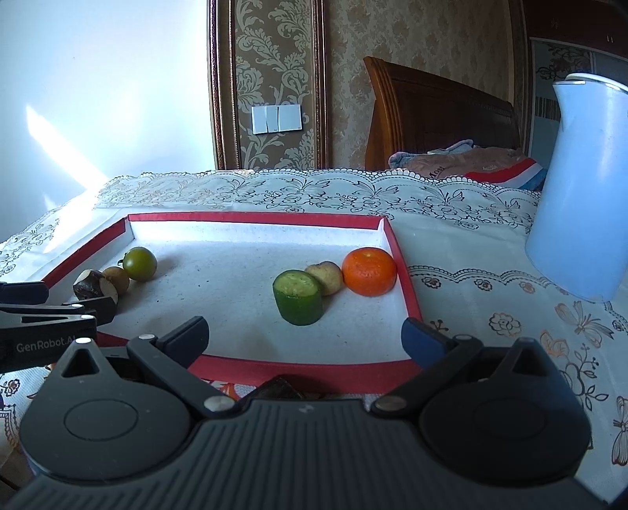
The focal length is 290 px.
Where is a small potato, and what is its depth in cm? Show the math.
Location: (328, 277)
Edge pixels: (318, 263), (339, 291)
Apparent span = √((339 − 318)² + (291 − 263)²) = 35 px
Real span ≈ 2.7 cm
Depth = focal length × real span / apparent span = 290 × 2.7 / 35 = 22.4 cm
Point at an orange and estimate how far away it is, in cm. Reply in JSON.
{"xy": [369, 271], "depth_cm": 21.6}
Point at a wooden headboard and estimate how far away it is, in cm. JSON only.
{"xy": [436, 118], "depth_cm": 118.8}
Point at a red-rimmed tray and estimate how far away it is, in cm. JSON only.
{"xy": [406, 290], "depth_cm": 19.3}
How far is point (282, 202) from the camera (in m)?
0.431
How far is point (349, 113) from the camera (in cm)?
106.6
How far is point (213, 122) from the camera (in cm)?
76.4
